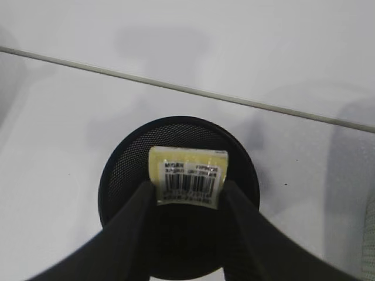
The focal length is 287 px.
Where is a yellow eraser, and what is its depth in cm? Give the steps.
Position in the image: (187, 172)
Opposite edges: (149, 174), (224, 179)
Size in pixels = √((224 - 149)² + (179 - 174)²) = 75 px
Physical size ≈ 2.9 cm
Depth = focal length · physical size / size in pixels = 287 · 2.9 / 75 = 11.1 cm
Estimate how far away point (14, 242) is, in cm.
24.6
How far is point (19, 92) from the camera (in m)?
0.293
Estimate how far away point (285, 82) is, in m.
0.273
